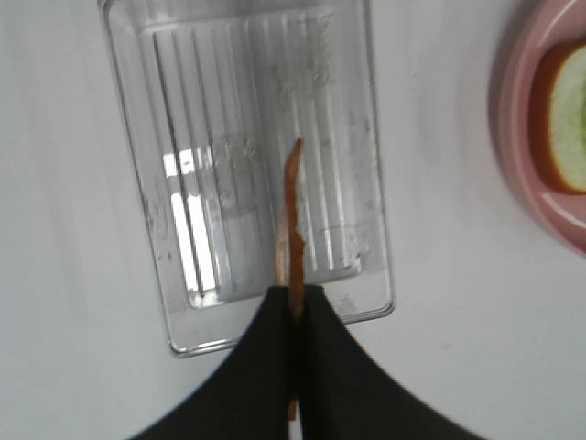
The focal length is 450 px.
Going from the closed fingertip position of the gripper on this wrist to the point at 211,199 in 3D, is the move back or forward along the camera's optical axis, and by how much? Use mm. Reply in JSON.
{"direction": "forward", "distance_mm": 170}

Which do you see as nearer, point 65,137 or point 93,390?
point 65,137

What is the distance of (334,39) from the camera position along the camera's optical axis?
28.2 centimetres

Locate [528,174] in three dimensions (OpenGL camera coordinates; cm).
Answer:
(15.1, 1.6, -29.1)

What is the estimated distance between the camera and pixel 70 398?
0.986 feet

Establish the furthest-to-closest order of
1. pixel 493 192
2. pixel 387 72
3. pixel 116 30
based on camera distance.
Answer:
pixel 493 192, pixel 387 72, pixel 116 30

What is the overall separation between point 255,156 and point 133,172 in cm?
7.6

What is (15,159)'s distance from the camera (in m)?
0.273

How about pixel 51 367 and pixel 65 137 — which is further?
pixel 51 367

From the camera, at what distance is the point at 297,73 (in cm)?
28.3

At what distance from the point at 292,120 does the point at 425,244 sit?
0.125m

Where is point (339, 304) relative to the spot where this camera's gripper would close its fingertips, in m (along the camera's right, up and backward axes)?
(0.033, -0.041, -0.192)

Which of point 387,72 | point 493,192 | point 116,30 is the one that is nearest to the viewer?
point 116,30

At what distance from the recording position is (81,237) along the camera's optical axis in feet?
0.936

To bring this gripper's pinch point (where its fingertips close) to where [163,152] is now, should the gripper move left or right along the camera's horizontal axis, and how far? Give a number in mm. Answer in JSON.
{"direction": "left", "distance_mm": 80}

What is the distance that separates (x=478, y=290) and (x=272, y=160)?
0.174m

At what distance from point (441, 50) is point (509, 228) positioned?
131mm

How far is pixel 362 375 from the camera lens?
0.077m

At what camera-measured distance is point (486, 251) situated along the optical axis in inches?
12.58

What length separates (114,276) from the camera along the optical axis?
29.2 centimetres

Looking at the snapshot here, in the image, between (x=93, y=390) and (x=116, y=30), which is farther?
(x=93, y=390)

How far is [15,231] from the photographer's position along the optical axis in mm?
280

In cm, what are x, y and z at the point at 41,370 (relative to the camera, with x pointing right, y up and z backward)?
(-16.2, -11.1, -29.5)

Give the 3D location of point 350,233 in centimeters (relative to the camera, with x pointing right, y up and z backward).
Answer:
(4.0, -2.3, -30.5)

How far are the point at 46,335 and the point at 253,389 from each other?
0.273 m

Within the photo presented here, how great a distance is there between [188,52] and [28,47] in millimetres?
90

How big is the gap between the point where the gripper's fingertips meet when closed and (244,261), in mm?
182
